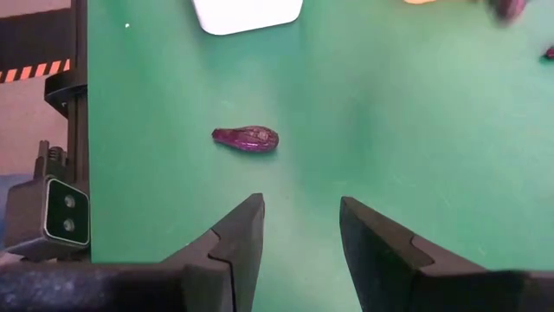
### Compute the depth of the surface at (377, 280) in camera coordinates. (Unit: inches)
2.9 inches

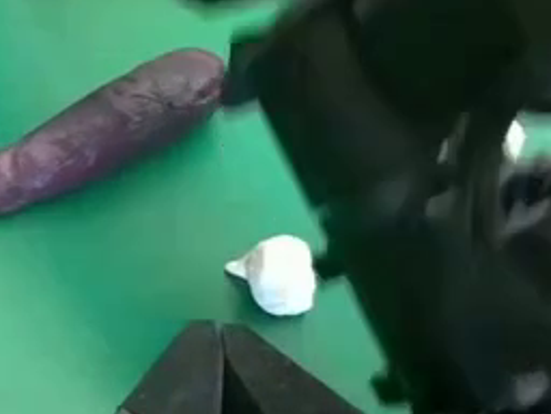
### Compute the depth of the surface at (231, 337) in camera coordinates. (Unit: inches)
3.9 inches

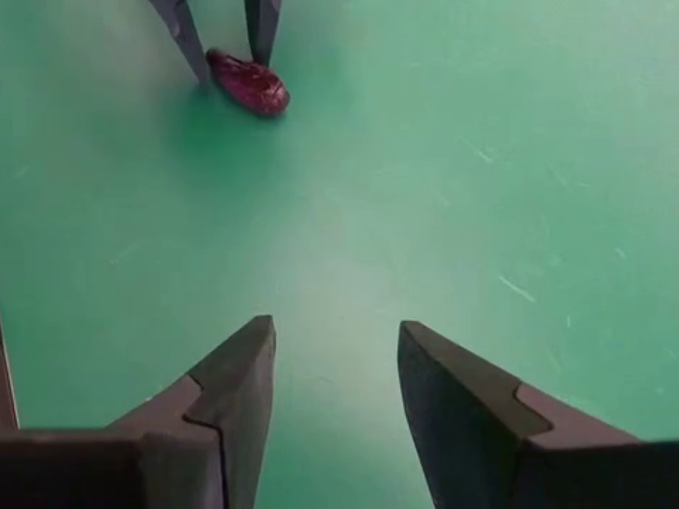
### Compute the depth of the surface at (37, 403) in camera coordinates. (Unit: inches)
7.5 inches

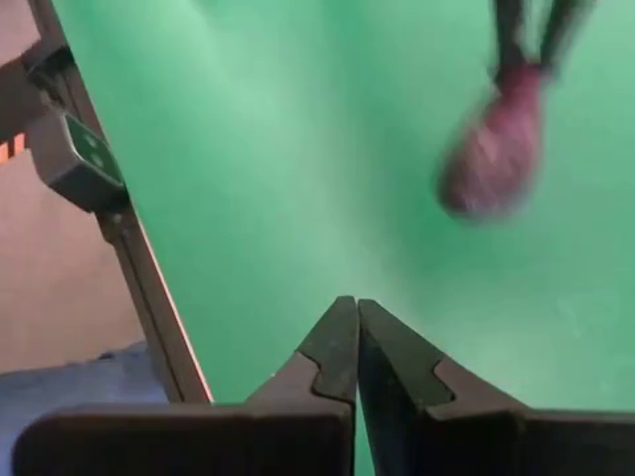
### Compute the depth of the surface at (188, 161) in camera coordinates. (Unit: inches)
11.0 inches

